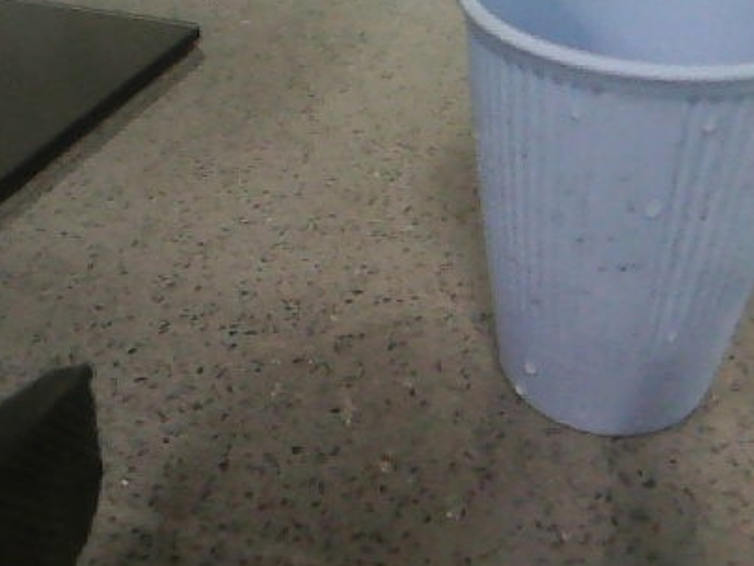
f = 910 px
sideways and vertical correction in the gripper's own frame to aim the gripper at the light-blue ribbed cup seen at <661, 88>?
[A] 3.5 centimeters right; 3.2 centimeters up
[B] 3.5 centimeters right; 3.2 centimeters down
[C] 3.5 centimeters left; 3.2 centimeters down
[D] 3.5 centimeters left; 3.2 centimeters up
[A] 3.5 centimeters right; 3.2 centimeters up
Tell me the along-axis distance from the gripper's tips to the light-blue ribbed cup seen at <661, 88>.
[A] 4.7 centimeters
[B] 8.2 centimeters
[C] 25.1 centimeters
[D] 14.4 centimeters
[A] 4.7 centimeters
